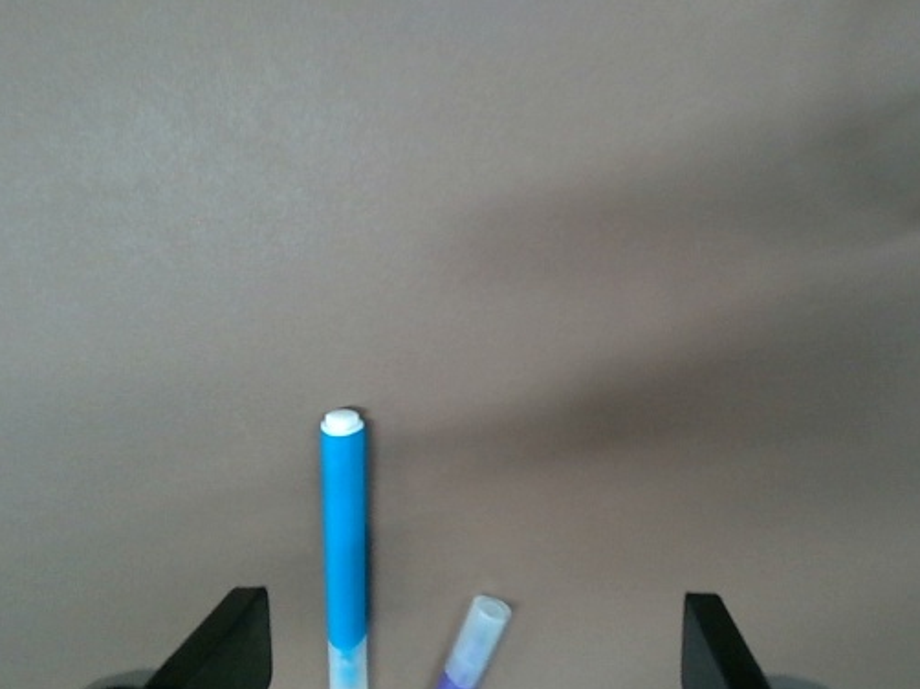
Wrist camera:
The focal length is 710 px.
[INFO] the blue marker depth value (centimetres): 28
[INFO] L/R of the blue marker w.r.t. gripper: left
